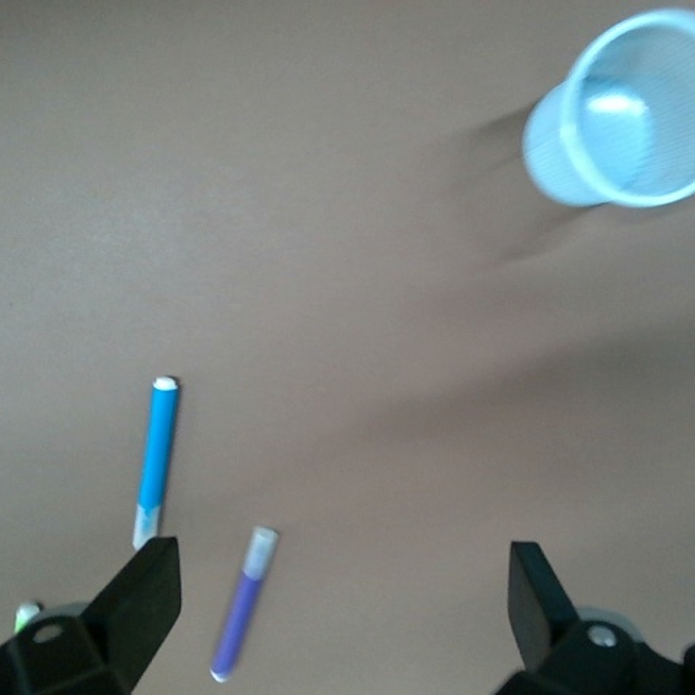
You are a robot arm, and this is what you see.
To measure how far the blue cup at (645, 113) is from the gripper, holding the tape's zero end at the blue cup at (645, 113), which way would the tape run as seen from the camera, right or left?
1. left
2. right

1

If you subtract the horizontal image position of the blue marker at (155, 459) from that of the blue cup at (645, 113), measured from the left edge, is the result positive?
1. yes
2. no

1

